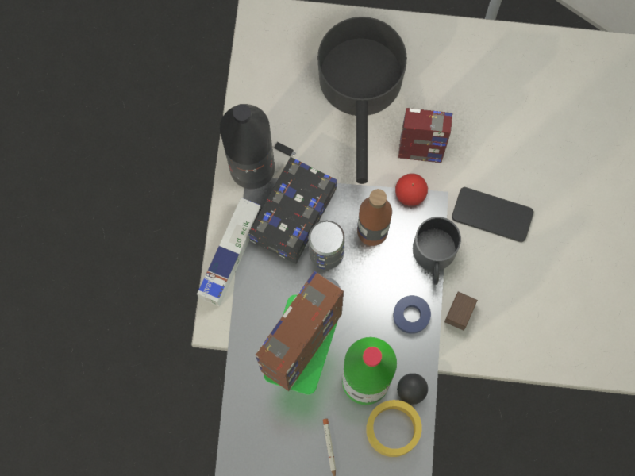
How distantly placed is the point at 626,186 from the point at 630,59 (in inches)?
10.35

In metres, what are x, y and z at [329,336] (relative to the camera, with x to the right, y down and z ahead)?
(0.020, 0.164, 2.022)

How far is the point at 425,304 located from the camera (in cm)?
226.8

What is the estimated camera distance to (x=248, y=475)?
7.255 feet

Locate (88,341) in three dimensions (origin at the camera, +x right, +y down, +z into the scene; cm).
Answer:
(-60.4, 27.3, 321.1)

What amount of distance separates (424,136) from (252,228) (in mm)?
359

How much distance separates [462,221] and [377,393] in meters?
0.411

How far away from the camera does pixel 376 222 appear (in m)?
2.168

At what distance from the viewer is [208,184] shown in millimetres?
3315

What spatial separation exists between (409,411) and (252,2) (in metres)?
0.874

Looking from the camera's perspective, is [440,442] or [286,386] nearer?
[286,386]

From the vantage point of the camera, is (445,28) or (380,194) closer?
(380,194)

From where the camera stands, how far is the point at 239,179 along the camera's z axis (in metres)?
2.301

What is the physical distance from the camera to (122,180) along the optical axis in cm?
331.9

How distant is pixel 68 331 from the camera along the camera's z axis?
321.8 centimetres

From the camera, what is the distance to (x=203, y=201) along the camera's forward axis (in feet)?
10.838

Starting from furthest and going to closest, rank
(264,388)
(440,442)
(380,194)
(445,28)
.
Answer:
(440,442) > (445,28) > (264,388) > (380,194)

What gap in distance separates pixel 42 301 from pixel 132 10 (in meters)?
0.862

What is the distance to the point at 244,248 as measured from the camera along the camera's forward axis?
230.4 centimetres

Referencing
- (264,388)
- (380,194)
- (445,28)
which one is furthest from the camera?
(445,28)

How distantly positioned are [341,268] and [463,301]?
0.237 meters

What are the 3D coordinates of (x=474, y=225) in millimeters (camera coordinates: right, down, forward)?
(298, -23, 2316)

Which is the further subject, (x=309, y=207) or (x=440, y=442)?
(x=440, y=442)
